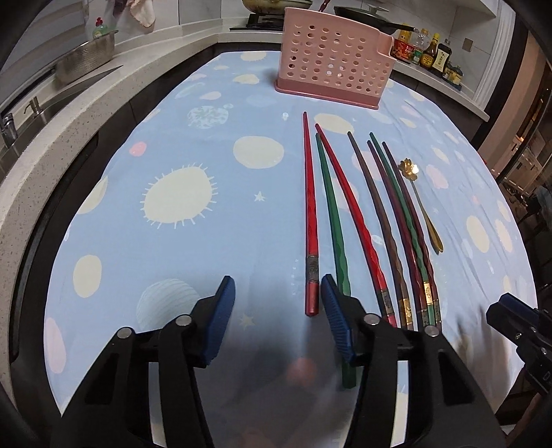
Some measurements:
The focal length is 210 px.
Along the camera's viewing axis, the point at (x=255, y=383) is 9.5 cm out.
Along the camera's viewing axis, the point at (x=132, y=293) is 11.3 cm out.
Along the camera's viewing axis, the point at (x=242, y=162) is 18.6 cm out.
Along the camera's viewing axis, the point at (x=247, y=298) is 12.3 cm out.
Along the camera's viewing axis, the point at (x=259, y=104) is 25.2 cm out.
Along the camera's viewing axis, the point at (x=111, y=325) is 9.7 cm out.
